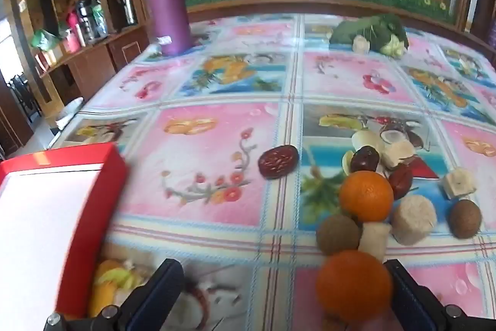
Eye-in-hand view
Q1. Suppose a radar at the camera lens pinged once. Would the echo off the orange near <353, 283> arrive before the echo off the dark date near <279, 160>?
A1. yes

Q2. Would the orange near <353, 283> need a longer hook than the dark date to pull it in to the camera?
A2. no

Q3. If y coordinates were measured upward from the bottom edge of the photo, which of the dark date or the orange near <353, 283> would have the larger y?
A3. the dark date

